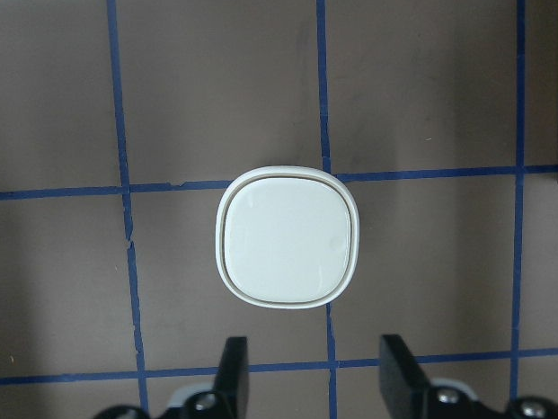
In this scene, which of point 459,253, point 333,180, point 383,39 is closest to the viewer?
point 333,180

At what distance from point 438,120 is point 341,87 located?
0.126m

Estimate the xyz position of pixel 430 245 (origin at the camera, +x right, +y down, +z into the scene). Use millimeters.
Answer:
(191, 46, 519)

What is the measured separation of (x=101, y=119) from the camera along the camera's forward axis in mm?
492

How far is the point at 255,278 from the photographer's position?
0.388 meters

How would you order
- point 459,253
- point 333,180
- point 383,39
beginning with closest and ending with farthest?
point 333,180
point 383,39
point 459,253

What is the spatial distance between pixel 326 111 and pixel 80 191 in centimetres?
31.3

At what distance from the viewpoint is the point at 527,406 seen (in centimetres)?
10.2

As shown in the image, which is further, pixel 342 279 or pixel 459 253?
pixel 459 253

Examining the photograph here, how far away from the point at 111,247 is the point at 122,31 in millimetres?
258

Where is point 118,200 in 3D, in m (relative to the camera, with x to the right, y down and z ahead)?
(-0.195, -0.010, 0.507)

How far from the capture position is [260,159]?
1.652ft

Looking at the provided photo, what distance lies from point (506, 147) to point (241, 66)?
0.336 m

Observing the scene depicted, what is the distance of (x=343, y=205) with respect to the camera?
0.377 m

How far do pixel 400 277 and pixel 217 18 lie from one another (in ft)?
1.258

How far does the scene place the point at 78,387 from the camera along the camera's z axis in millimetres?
543

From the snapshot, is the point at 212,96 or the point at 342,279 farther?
the point at 212,96

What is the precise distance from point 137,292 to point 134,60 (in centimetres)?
28.1

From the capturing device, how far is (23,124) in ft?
1.613

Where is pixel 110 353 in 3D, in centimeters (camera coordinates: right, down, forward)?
(-21.6, 18.5, 53.7)

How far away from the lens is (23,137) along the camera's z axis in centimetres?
49.4

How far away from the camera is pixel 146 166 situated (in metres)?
0.503

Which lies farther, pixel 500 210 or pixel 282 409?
pixel 282 409
